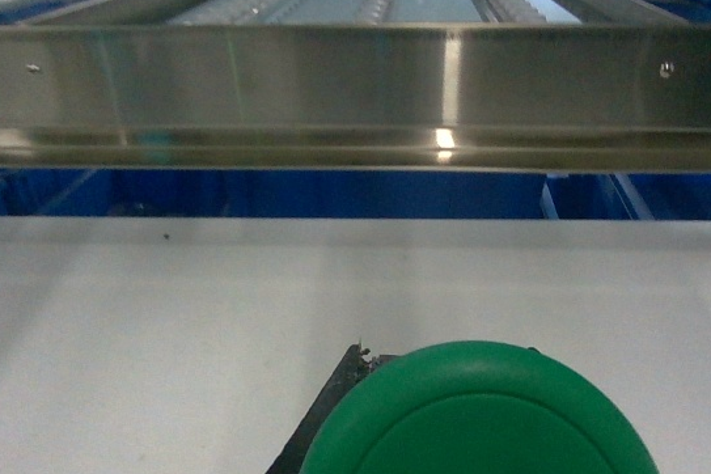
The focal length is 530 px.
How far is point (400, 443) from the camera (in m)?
0.061
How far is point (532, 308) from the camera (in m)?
0.391
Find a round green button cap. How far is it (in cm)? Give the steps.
Position in the image: (472, 444)
Edge pixels: (313, 445), (642, 445)
Size in pixels = 642 − 313 = 329 px
Actual size ≈ 4.0 cm
Distance from the camera = focal length × actual size ÷ size in pixels = 530 × 4.0 ÷ 329 = 6.4 cm
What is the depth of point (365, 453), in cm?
6.1
